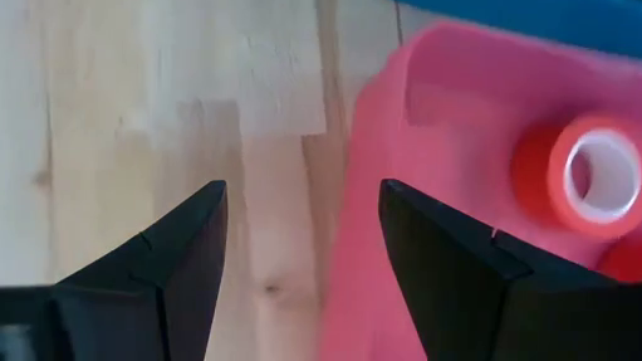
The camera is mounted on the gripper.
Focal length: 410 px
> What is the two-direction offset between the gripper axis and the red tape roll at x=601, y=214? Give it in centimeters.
right by 15.0 cm, then down by 5.2 cm
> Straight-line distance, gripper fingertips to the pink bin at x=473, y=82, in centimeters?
approx. 13.9 cm
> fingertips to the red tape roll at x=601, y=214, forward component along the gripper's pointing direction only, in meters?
approx. 0.076 m
